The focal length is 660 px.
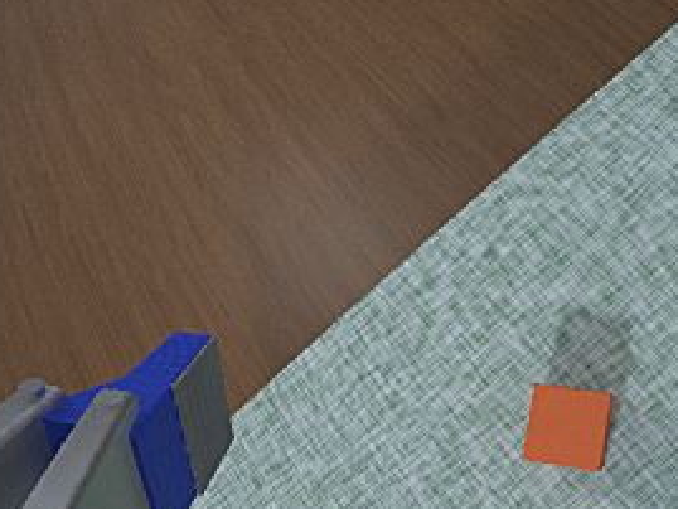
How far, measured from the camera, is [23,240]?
2.106 m

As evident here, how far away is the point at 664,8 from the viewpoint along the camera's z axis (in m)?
1.363

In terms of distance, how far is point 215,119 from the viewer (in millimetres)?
1846

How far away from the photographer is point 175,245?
179.1 centimetres

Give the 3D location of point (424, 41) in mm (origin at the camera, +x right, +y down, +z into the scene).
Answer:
(205, -540, 1616)

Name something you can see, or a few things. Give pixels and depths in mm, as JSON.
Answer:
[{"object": "cube", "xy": [568, 427], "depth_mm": 374}]

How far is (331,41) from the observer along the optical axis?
1.743 metres

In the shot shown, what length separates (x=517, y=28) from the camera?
1.513 metres

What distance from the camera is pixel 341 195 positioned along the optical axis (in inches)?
63.04

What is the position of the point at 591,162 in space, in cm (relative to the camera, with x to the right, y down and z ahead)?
(18.3, -6.8, 45.6)

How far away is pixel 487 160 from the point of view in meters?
1.461

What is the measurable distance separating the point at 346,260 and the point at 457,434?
110.8 cm
